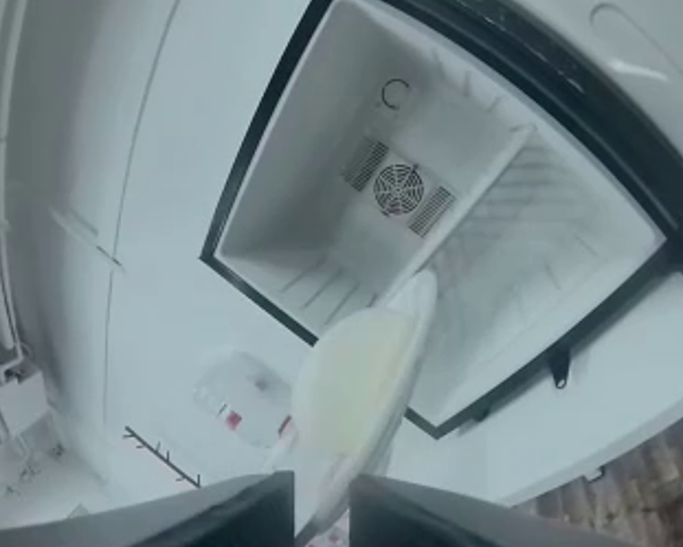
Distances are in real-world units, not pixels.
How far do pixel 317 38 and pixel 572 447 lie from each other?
19.32 inches

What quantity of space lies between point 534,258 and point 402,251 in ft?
0.72

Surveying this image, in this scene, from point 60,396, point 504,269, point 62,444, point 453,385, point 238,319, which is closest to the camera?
point 453,385

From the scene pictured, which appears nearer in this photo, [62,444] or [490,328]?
[490,328]

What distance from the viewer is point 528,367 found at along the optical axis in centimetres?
36.7

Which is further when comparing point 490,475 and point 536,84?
point 490,475

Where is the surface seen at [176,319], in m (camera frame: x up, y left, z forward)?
(-0.210, 0.785, 1.468)

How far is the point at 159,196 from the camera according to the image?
48.65 inches

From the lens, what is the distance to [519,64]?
24.1cm

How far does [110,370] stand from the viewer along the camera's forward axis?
1899 mm

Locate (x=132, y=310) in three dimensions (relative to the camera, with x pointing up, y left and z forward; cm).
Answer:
(-18.0, 110.3, 157.0)

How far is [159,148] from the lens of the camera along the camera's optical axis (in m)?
1.16

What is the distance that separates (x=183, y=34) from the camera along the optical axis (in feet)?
3.16

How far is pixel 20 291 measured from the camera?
78.55 inches

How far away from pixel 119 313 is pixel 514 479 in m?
1.94

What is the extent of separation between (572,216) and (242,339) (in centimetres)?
125.5

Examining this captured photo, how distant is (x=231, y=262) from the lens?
1.537 ft
